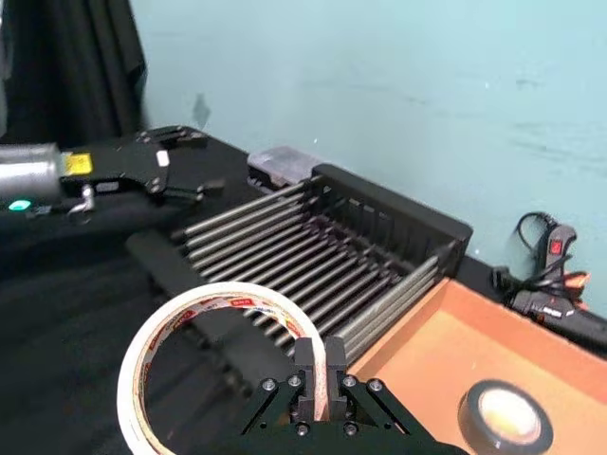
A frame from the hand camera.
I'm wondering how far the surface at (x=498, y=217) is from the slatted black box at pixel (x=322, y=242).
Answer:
Approximately 21.4 centimeters.
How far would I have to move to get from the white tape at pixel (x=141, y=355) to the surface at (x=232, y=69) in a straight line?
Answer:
Approximately 64.5 centimeters.
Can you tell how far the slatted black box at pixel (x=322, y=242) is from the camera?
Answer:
Approximately 47.8 centimeters.
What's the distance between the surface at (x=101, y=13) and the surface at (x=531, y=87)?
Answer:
Approximately 93.0 centimeters.
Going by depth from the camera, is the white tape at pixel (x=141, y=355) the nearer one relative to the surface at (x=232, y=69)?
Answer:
Yes.
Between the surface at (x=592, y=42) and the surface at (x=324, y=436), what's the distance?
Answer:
Approximately 39.8 centimeters.
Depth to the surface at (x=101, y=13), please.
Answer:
Approximately 85.9 centimeters.
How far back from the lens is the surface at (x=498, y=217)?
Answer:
Approximately 44.5 centimeters.
